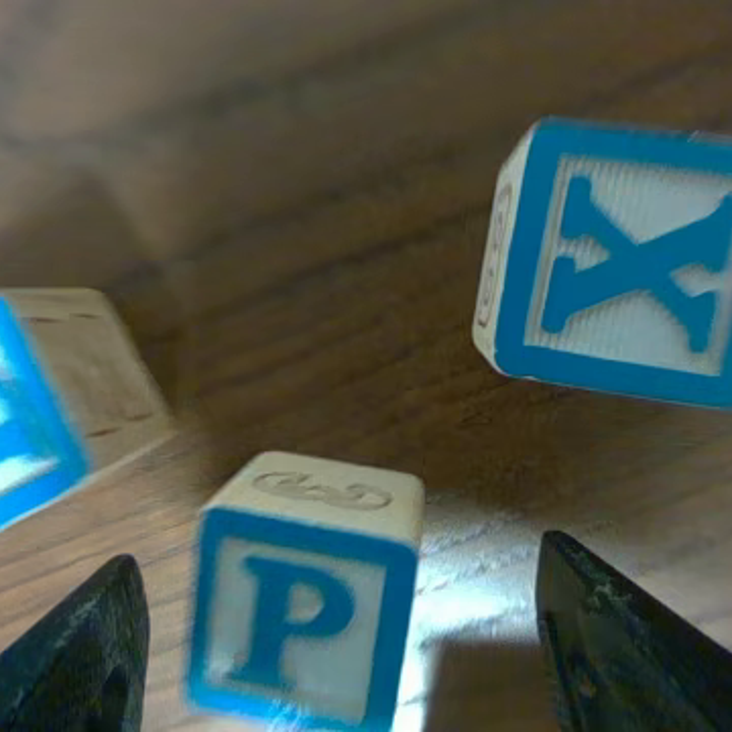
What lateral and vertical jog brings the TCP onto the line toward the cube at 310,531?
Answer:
Left by 0.1 inches, up by 0.6 inches.
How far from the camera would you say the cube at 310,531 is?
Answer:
About 3.4 inches.
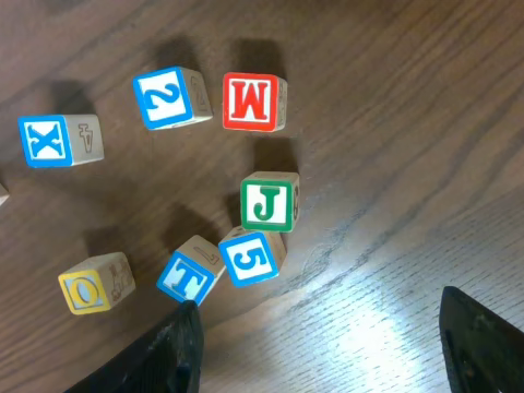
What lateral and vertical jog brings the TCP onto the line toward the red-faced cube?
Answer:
Left by 1.2 inches, up by 1.7 inches.
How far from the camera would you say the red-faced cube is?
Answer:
About 7.5 inches.
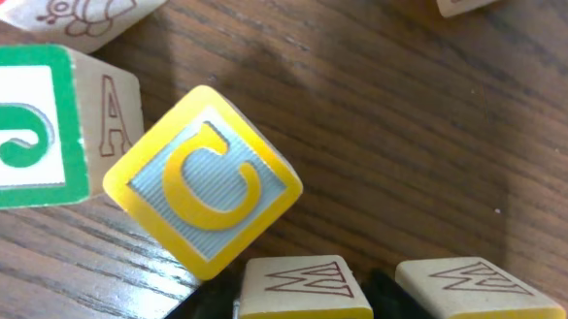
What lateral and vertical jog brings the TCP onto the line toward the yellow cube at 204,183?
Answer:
Left by 0.7 inches, up by 1.7 inches.
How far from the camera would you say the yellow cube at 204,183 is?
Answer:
About 2.5 inches.
